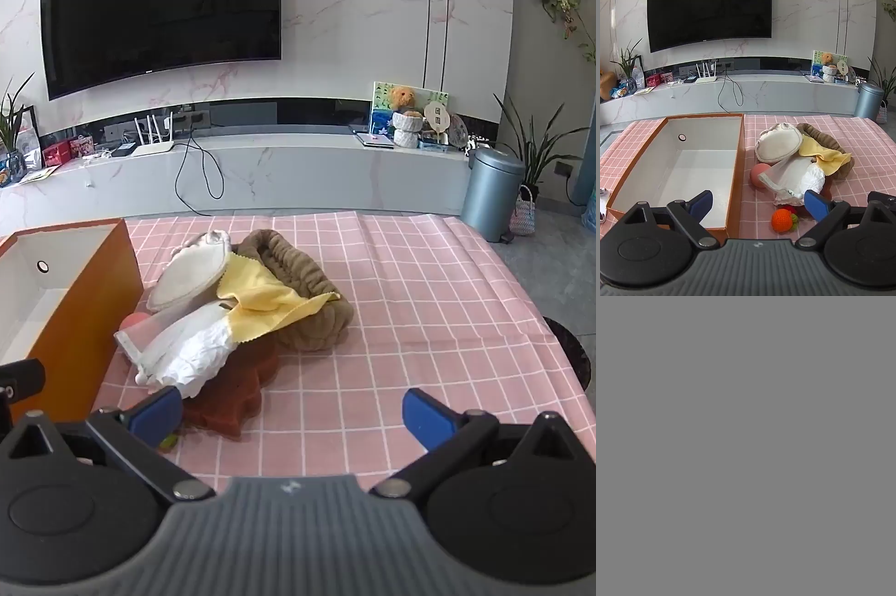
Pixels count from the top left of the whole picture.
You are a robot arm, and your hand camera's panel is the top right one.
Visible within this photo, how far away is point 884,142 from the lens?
49.3 cm

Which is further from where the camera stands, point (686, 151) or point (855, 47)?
point (855, 47)

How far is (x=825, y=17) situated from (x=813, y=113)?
3.468 ft

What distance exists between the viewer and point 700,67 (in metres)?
1.550

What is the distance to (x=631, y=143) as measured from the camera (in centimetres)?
54.3

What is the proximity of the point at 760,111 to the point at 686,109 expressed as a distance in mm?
728

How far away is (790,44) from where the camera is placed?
1420 mm

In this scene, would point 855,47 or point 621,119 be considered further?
point 621,119

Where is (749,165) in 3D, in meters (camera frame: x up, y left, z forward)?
(-0.044, -0.003, 0.438)

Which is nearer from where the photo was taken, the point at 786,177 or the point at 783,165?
the point at 786,177

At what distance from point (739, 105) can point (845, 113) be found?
110.8 cm

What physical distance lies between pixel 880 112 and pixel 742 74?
152.6 cm

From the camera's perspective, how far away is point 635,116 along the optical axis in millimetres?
1631

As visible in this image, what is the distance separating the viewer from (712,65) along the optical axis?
1526 millimetres

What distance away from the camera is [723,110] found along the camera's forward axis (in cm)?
160.3

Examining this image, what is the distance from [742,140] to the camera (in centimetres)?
40.4

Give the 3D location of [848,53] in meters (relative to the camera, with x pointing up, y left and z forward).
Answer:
(1.035, -1.064, 1.392)
